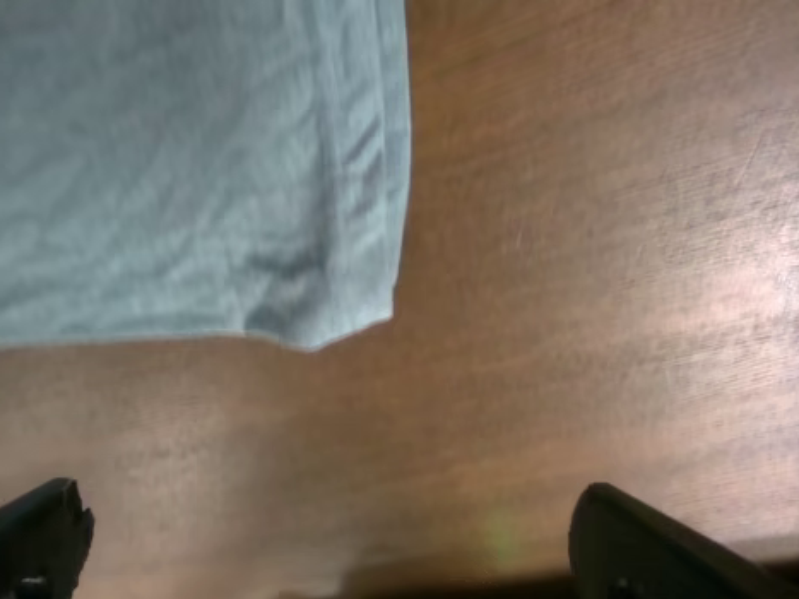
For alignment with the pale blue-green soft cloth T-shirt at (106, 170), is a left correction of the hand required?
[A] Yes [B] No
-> A
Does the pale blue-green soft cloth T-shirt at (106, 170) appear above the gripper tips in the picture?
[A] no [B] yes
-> B
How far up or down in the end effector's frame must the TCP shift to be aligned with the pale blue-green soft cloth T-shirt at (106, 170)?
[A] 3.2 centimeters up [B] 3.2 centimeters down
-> A
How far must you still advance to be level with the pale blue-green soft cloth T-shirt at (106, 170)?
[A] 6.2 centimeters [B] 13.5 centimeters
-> B
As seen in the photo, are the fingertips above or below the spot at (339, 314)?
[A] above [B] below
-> B
